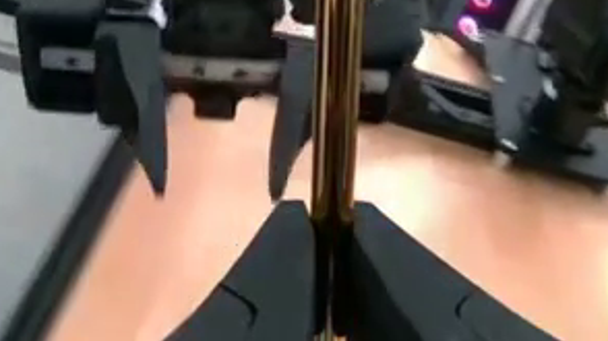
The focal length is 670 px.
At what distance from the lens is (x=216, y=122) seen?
0.57 m

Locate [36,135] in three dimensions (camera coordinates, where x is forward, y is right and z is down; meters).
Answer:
(1.620, -0.664, -0.087)

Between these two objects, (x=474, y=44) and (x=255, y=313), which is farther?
(x=474, y=44)

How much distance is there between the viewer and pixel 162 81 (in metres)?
0.30

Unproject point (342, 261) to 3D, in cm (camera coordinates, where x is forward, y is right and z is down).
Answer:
(9.5, 0.5, 1.3)

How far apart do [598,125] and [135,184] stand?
428mm

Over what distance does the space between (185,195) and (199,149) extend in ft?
0.17

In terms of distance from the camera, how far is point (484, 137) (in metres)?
0.62

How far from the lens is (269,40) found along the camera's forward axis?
0.32 m

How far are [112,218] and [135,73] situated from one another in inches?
8.07

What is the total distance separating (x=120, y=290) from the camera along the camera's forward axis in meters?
0.43

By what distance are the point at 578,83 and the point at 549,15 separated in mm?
66

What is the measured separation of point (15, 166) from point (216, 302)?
1.61 m

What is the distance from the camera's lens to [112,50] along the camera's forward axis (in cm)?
29.4

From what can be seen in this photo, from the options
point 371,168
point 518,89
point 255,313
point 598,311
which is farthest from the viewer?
point 518,89

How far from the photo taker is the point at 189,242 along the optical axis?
47.2 centimetres

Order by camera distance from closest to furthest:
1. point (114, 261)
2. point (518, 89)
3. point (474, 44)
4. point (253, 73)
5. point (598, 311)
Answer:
point (253, 73) < point (114, 261) < point (598, 311) < point (518, 89) < point (474, 44)

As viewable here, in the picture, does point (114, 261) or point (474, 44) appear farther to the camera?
point (474, 44)

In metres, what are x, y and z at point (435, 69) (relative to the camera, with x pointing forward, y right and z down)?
(0.697, 0.135, -0.106)

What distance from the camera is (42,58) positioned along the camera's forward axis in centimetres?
30.5

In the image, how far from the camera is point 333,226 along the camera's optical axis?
0.325 ft

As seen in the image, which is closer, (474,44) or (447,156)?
(447,156)
